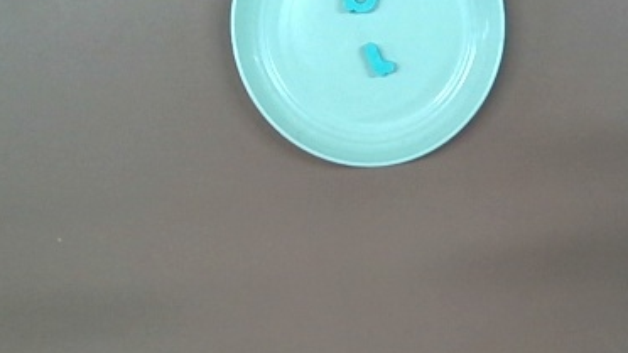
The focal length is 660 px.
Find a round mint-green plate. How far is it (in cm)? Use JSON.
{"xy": [434, 22], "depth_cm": 49.1}
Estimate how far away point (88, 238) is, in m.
0.55
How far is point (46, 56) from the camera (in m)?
0.50
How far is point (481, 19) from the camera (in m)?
0.48
